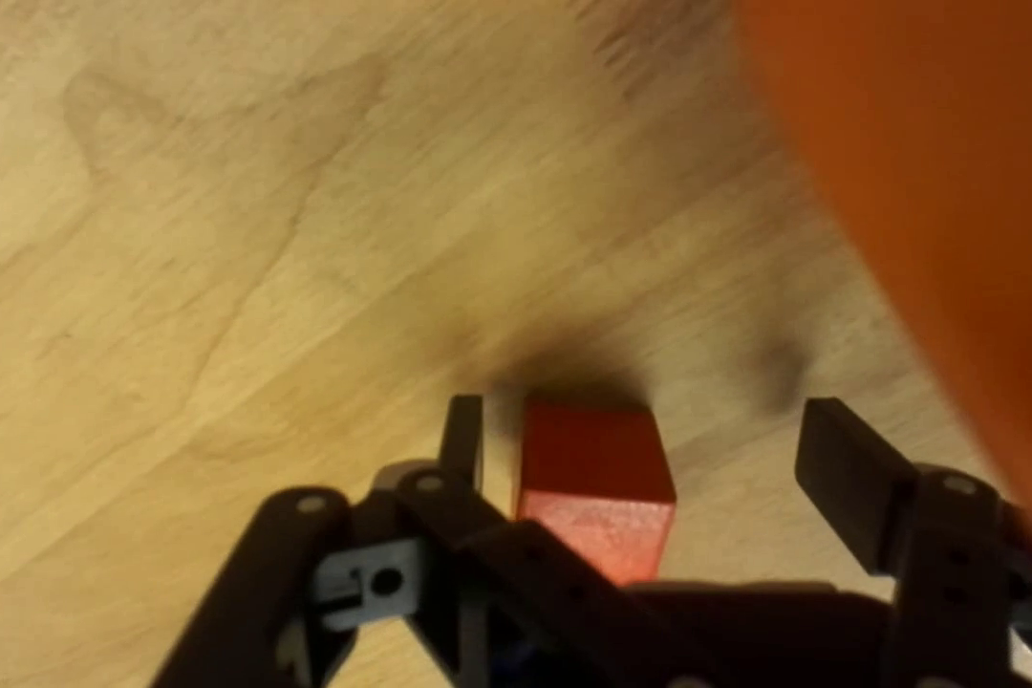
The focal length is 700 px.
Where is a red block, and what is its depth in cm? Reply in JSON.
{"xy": [599, 483], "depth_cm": 14.8}
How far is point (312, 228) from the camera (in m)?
0.152
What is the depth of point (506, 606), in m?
0.088
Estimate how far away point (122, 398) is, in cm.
17.5
